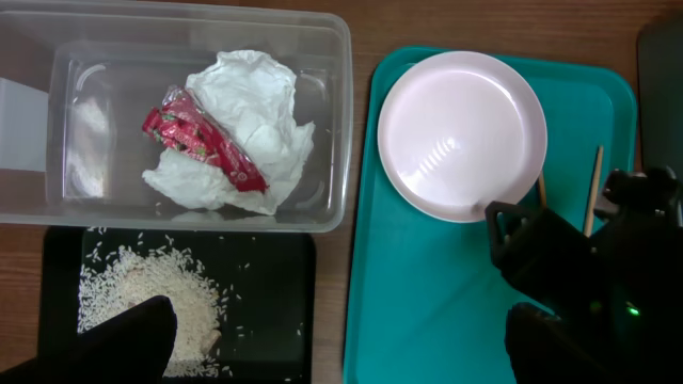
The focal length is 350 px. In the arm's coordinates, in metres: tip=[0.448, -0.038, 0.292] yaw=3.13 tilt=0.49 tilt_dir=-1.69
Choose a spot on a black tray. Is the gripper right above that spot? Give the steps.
Black tray: at (267, 357)
Going straight down, the gripper lands at: (326, 231)
Error right in the image ≈ -0.063 m
Error up in the image ≈ -0.141 m
Image right, in the arm's axes = (cos(yaw), sin(yaw)) = (cos(3.13), sin(3.13)) = (-1.000, 0.012)
Image up, in the arm's axes = (-sin(yaw), cos(yaw)) = (-0.012, -1.000)
Move = error right × image right + error up × image up = -0.063 × (-1.000, 0.012) + (-0.141) × (-0.012, -1.000) = (0.065, 0.140) m
Goal = tip + move = (0.448, -0.038) + (0.065, 0.140) = (0.513, 0.102) m
Distance to move = √(0.065² + 0.140²) = 0.154 m
Lined up (within 0.02 m)? 0.154 ≥ 0.02, so no
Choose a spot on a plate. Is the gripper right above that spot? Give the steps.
Plate: at (463, 133)
Going straight down, the gripper lands at: (326, 231)
Error right in the image ≈ 0.154 m
Error up in the image ≈ 0.112 m
Image right, in the arm's axes = (cos(yaw), sin(yaw)) = (cos(3.13), sin(3.13)) = (-1.000, 0.012)
Image up, in the arm's axes = (-sin(yaw), cos(yaw)) = (-0.012, -1.000)
Move = error right × image right + error up × image up = 0.154 × (-1.000, 0.012) + 0.112 × (-0.012, -1.000) = (-0.155, -0.110) m
Goal = tip + move = (0.448, -0.038) + (-0.155, -0.110) = (0.293, -0.148) m
Distance to move = √((-0.155)² + (-0.110)²) = 0.190 m
Lined up (within 0.02 m)? 0.190 ≥ 0.02, so no
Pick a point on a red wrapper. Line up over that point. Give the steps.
Red wrapper: at (178, 126)
Going straight down, the gripper lands at: (326, 231)
Error right in the image ≈ -0.150 m
Error up in the image ≈ 0.106 m
Image right, in the arm's axes = (cos(yaw), sin(yaw)) = (cos(3.13), sin(3.13)) = (-1.000, 0.012)
Image up, in the arm's axes = (-sin(yaw), cos(yaw)) = (-0.012, -1.000)
Move = error right × image right + error up × image up = -0.150 × (-1.000, 0.012) + 0.106 × (-0.012, -1.000) = (0.149, -0.108) m
Goal = tip + move = (0.448, -0.038) + (0.149, -0.108) = (0.597, -0.146) m
Distance to move = √(0.149² + (-0.108)²) = 0.184 m
Lined up before moving (within 0.02 m)? 0.184 ≥ 0.02, so no
